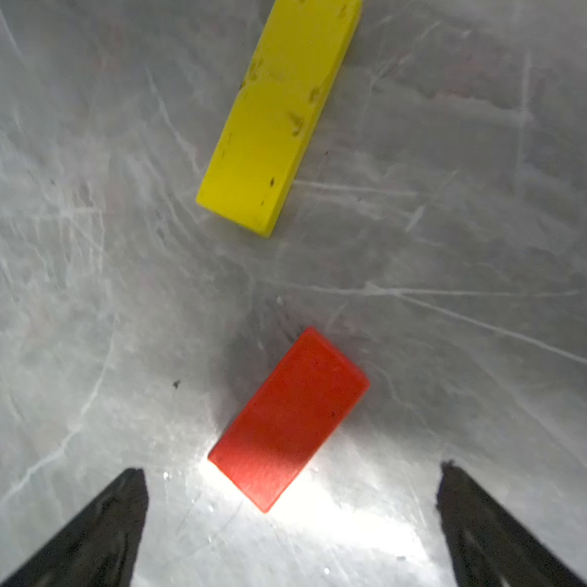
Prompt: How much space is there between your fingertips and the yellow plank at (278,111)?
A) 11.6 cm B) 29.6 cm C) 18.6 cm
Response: A

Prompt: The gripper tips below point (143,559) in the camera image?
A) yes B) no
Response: B

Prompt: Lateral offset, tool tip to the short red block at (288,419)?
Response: right: 0.3 cm

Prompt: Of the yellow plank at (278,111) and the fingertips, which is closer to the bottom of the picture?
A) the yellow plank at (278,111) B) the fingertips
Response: B

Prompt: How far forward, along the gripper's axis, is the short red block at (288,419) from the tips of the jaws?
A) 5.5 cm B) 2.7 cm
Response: B

